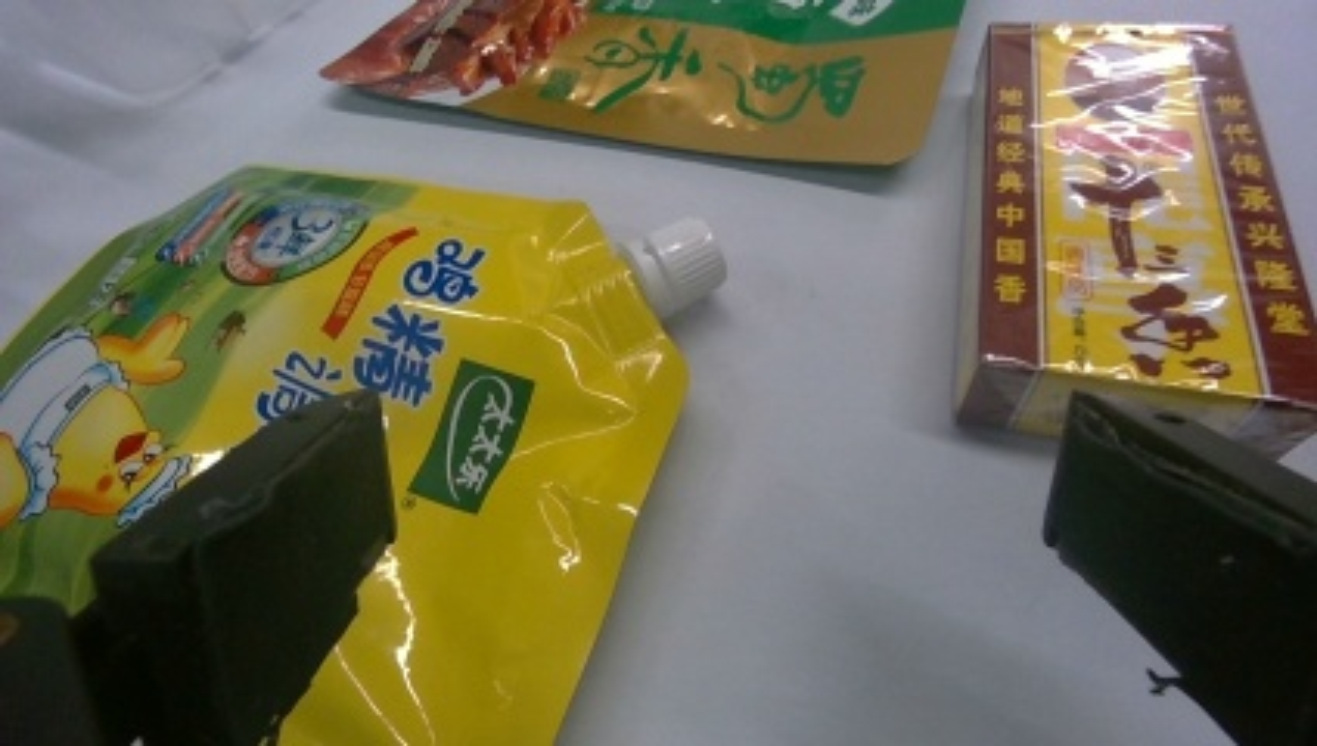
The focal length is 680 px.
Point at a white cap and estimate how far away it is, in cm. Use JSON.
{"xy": [675, 256], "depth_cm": 16.3}
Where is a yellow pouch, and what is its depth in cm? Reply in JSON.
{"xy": [318, 287], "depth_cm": 17.3}
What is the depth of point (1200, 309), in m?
0.130
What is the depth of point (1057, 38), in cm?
18.3
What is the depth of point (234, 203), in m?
0.207
